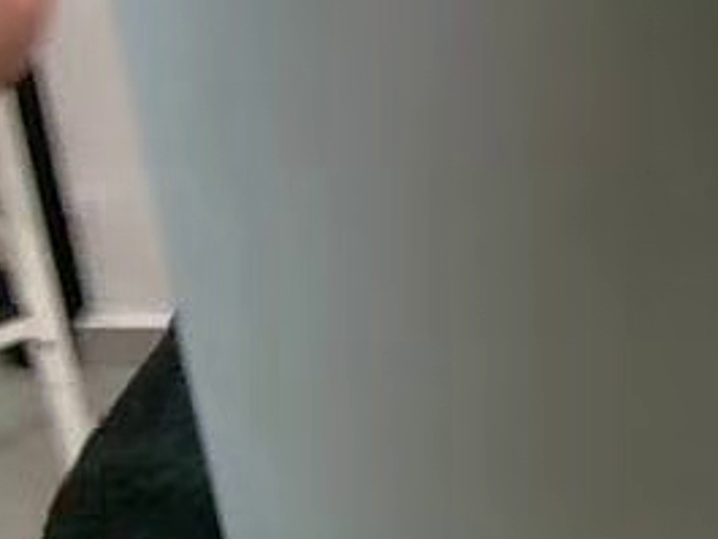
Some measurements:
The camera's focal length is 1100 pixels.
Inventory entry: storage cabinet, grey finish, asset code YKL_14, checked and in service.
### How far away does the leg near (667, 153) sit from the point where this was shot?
The leg near (667, 153) has a depth from the camera of 0.037 m.

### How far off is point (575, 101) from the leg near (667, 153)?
The leg near (667, 153) and point (575, 101) sit about 0.004 m from each other.

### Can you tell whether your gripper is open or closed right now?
No, I can't tell, because my gripper's jaws aren't clearly visible in this view.

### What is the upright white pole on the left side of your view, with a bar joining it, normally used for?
It looks like a leg of a piece of furniture, which is normally used to hold that furniture up off the floor.

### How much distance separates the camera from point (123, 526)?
Along the camera's viewing axis, point (123, 526) is 0.069 m out.

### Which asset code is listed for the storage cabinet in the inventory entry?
The asset code listed for the storage cabinet is YKL_14.

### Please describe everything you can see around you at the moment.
A large, smooth, blurry grey surface fills most of my view, shading from bluish grey on the left to a darker olive grey on the right. Along the left there is a white pole with a bar joining it, a black strip, a pale wall and a grey floor, with something dark at the bottom. A blurry pinkish shape also shows in the top left corner.

